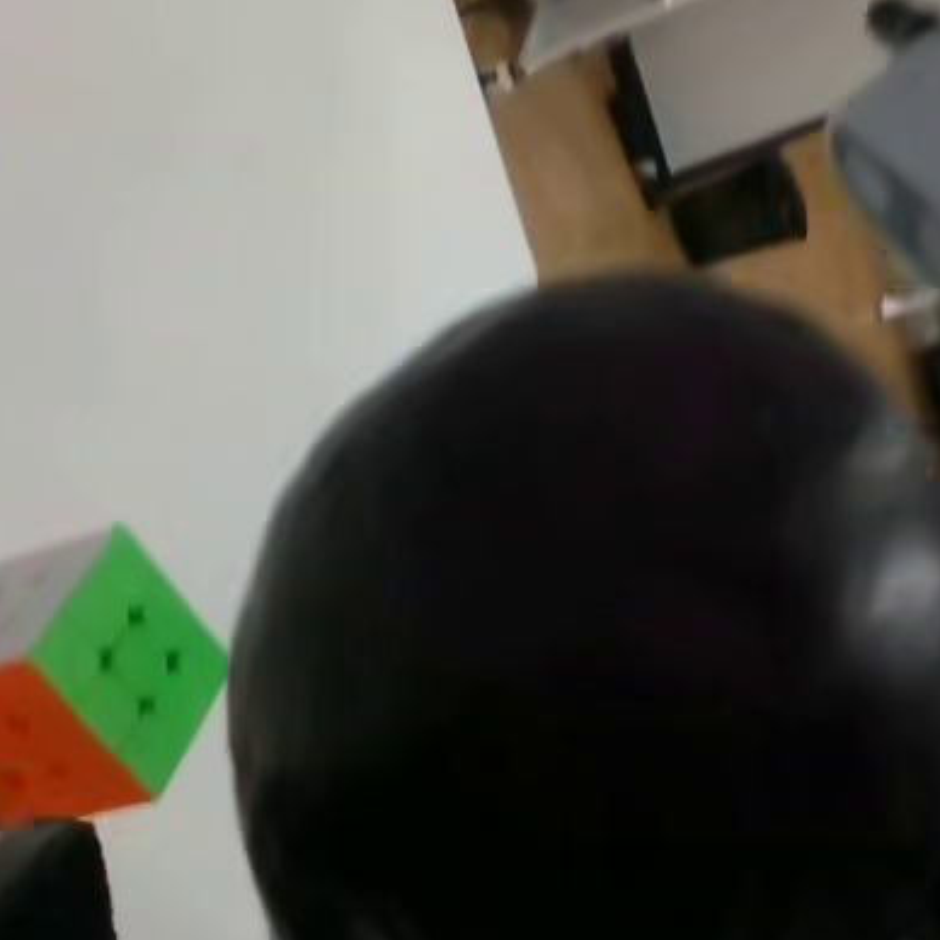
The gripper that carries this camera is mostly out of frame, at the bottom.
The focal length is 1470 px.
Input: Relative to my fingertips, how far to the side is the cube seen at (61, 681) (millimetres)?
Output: left 128
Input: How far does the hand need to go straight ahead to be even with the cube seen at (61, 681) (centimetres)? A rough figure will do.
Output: 22
